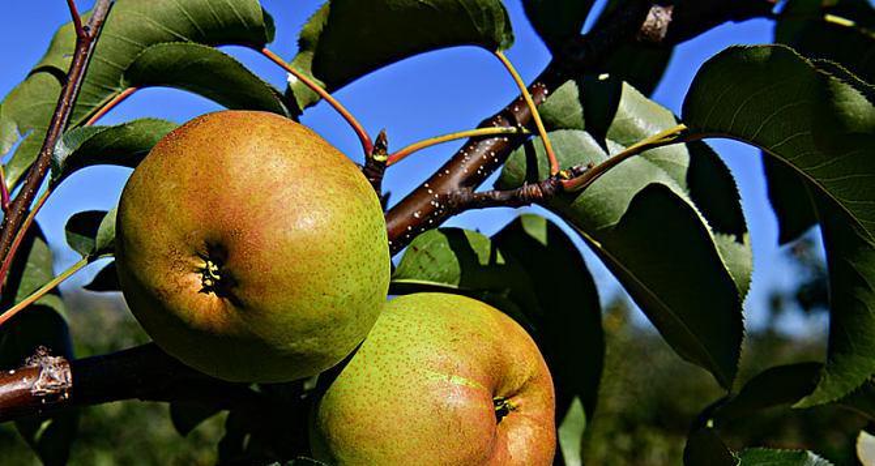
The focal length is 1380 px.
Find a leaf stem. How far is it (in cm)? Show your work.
Pixel: (452, 137)
Edge pixels: (389, 155), (524, 128)
Size in the image = √((524 − 389)² + (155 − 128)²) = 138 px
True size ≈ 3.9 cm
Distance from the camera = focal length × true size / size in the image = 1380 × 3.9 / 138 = 39.0 cm
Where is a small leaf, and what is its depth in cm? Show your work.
Pixel: (204, 76)
Edge pixels: (135, 59), (287, 108)
Size in the image = √((287 − 135)² + (108 − 59)²) = 160 px
True size ≈ 4.5 cm
Distance from the camera = focal length × true size / size in the image = 1380 × 4.5 / 160 = 38.8 cm
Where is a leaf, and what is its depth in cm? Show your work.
Pixel: (649, 248)
Edge pixels: (553, 133), (738, 355)
Size in the image = √((738 − 553)² + (355 − 133)²) = 289 px
True size ≈ 8.3 cm
Distance from the camera = focal length × true size / size in the image = 1380 × 8.3 / 289 = 39.6 cm
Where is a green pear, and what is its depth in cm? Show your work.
Pixel: (252, 247)
Edge pixels: (145, 158), (359, 341)
Size in the image = √((359 − 145)² + (341 − 158)²) = 282 px
True size ≈ 6.7 cm
Distance from the camera = focal length × true size / size in the image = 1380 × 6.7 / 282 = 32.8 cm
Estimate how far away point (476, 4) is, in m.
0.404
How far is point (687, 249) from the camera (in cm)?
39.0
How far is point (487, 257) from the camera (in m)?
0.399
